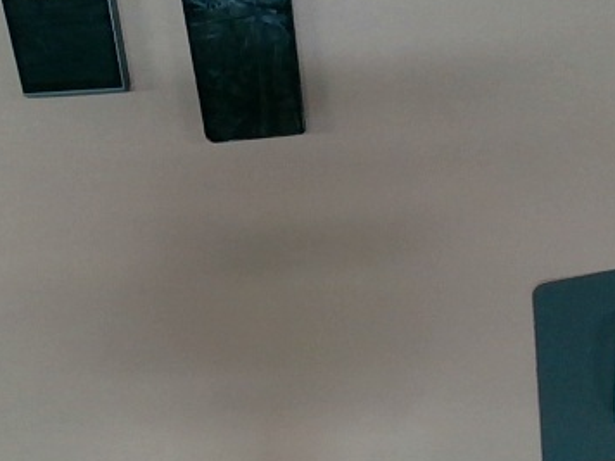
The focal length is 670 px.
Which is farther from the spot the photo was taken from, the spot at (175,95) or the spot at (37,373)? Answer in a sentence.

The spot at (37,373), it's more distant.

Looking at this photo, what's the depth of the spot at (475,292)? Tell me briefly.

About 0.542 m from the camera.

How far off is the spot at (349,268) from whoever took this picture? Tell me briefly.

Depth: 0.534 m.

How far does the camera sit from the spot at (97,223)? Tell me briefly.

Close to 0.520 m.

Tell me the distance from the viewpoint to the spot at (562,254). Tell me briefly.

Roughly 0.528 m.

